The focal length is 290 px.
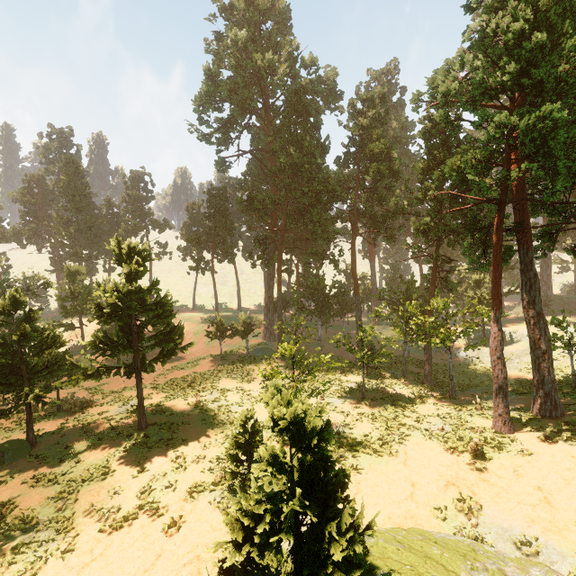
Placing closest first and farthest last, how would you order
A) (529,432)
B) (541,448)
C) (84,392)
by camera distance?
(541,448) < (529,432) < (84,392)

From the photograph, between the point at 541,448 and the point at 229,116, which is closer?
the point at 541,448

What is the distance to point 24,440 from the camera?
16141 millimetres

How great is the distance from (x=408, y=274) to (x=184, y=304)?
59.7 m

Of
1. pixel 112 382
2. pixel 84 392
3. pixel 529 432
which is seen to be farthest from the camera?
pixel 112 382

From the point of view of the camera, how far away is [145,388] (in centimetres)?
2684

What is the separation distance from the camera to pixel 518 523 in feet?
29.6

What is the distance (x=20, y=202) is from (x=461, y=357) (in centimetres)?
8993

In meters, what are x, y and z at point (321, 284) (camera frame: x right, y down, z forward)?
(4.05, -0.38, 34.56)

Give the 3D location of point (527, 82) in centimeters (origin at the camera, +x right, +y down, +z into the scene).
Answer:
(1003, -860, 1205)

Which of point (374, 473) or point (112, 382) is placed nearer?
point (374, 473)

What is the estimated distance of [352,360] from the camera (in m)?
32.7

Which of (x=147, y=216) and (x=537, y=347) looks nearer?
(x=537, y=347)

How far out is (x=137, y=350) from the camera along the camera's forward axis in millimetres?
17109

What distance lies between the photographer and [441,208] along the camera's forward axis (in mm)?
25266

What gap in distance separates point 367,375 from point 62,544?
2262 cm

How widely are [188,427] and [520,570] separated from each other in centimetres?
1574

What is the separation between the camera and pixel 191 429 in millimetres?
17125

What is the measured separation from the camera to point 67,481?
13.4m

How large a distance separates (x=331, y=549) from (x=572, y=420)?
16465mm

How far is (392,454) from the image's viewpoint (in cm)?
1346

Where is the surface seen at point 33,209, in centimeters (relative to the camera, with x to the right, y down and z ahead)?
(-5255, -1628, 5953)

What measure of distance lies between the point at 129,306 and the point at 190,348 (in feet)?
96.3
